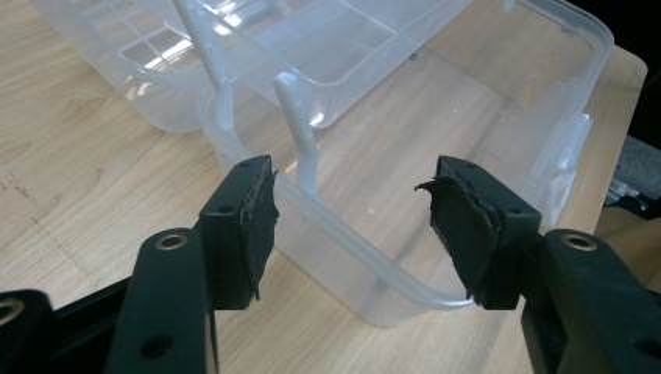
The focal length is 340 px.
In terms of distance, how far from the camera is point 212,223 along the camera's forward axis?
78 millimetres

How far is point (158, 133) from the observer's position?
0.29 m

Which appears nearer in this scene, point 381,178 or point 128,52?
point 381,178

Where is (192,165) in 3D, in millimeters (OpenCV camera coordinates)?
(-114, -18, 280)

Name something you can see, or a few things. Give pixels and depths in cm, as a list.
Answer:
- box (367, 264): 15.9 cm

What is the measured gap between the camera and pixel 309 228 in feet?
0.63

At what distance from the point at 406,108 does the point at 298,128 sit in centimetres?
22.7

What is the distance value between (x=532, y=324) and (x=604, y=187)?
0.36 meters

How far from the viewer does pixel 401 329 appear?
0.24 meters

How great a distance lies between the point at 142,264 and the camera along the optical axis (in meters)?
0.07

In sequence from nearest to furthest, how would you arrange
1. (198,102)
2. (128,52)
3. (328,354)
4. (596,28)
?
(198,102), (328,354), (596,28), (128,52)

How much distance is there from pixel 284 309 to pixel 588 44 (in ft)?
1.12

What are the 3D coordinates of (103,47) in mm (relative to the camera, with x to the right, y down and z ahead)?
(-138, -85, 204)

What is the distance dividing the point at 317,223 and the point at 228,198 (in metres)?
0.08

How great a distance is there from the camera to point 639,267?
0.30m

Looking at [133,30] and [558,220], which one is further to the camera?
[133,30]

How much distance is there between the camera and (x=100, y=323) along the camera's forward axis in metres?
0.07

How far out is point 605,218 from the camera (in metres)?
0.39
